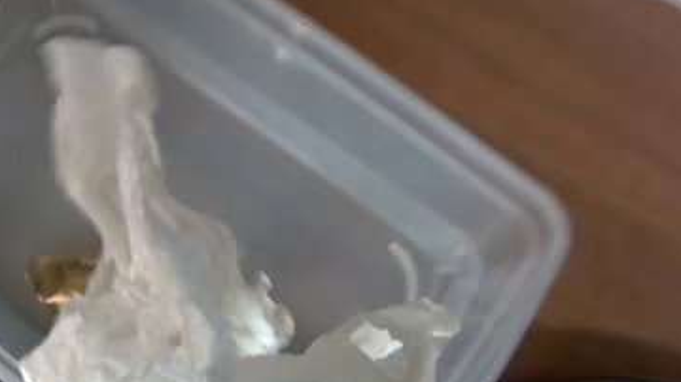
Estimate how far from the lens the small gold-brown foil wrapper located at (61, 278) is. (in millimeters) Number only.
291
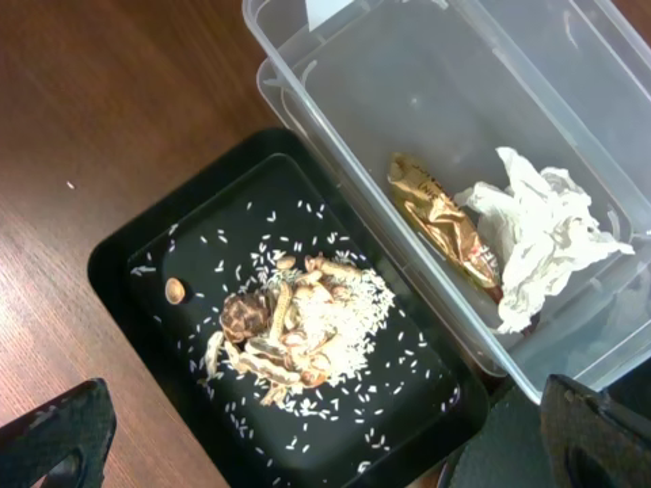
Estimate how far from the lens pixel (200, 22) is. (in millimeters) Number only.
377
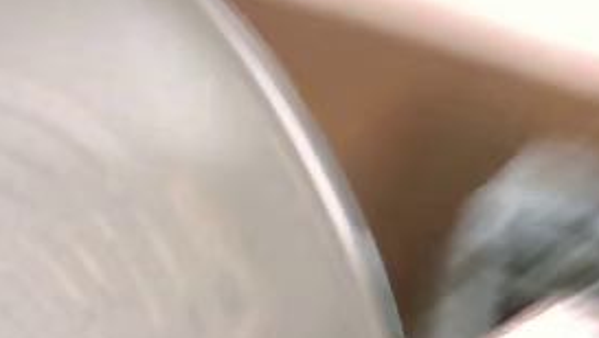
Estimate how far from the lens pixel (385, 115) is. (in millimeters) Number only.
495
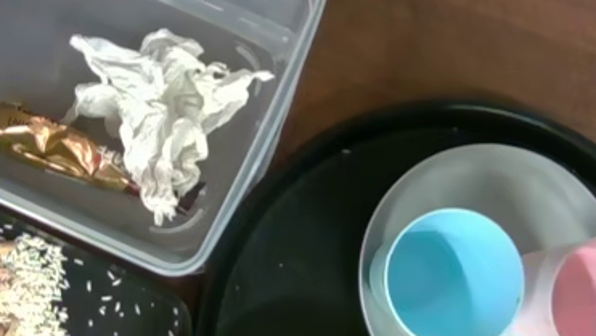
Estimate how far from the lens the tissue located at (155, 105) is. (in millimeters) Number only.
326
